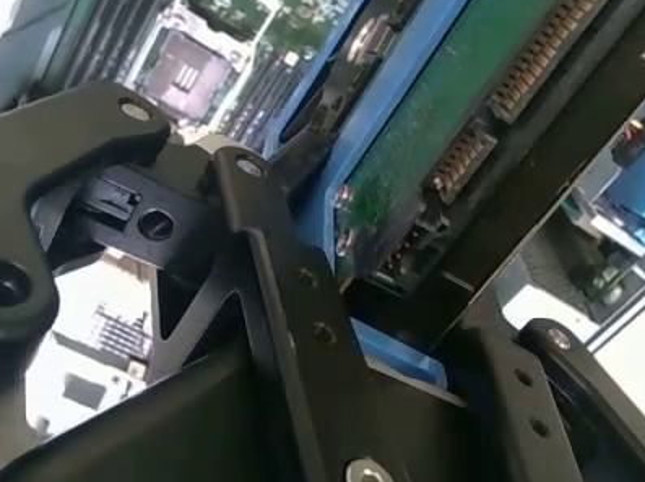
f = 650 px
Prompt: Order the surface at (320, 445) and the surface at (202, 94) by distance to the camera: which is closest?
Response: the surface at (320, 445)

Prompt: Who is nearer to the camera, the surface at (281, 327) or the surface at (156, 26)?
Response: the surface at (281, 327)

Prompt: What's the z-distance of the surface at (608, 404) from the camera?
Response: 10.8 cm

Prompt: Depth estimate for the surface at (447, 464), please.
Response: 8.7 cm

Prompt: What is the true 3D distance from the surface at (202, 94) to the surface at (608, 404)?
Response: 43.5 cm

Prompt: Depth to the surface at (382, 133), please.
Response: 12.4 cm

